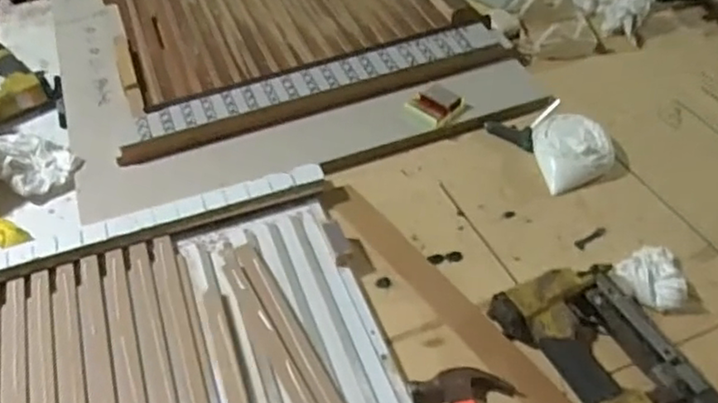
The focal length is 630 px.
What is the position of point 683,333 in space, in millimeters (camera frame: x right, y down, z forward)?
(346, 141, 739)

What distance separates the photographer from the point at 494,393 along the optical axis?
696 mm

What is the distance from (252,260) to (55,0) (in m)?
0.75

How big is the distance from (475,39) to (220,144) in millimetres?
430

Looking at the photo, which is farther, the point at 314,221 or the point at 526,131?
the point at 526,131

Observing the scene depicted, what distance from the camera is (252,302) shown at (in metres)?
0.72

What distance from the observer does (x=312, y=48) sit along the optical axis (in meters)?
1.02

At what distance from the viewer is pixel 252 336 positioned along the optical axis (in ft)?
2.27

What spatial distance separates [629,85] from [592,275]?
0.40m

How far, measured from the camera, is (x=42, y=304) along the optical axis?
28.00 inches

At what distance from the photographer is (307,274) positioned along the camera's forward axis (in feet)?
2.48

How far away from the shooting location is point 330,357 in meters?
0.68

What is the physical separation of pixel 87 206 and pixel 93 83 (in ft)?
0.84

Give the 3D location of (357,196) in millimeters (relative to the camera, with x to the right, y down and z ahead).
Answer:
(-4, -7, 856)

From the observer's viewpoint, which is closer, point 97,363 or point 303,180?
point 97,363

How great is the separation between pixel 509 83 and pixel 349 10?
30.8 cm

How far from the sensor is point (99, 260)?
0.75 meters

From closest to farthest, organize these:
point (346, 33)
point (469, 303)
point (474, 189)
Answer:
point (469, 303) → point (474, 189) → point (346, 33)

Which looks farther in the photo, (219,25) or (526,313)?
(219,25)

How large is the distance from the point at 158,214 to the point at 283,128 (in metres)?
0.23

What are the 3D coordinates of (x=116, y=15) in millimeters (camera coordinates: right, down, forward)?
(-439, -337, 1097)

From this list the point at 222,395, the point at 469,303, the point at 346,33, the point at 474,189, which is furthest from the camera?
the point at 346,33

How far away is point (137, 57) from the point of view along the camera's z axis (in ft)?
3.32
